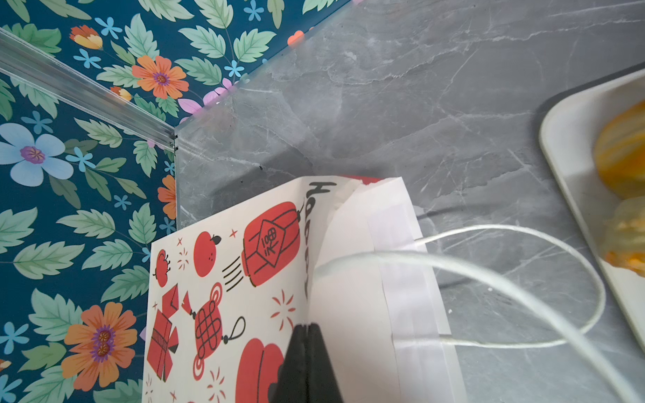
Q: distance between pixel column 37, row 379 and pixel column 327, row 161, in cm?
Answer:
about 43.1 cm
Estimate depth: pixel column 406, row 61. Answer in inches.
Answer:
about 12.2 in
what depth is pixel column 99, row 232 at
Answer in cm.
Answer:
about 35.8 cm
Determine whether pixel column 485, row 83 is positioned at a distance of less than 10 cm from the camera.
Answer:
no
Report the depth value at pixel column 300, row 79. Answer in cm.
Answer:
about 37.4 cm
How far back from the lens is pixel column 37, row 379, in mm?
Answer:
about 254 mm
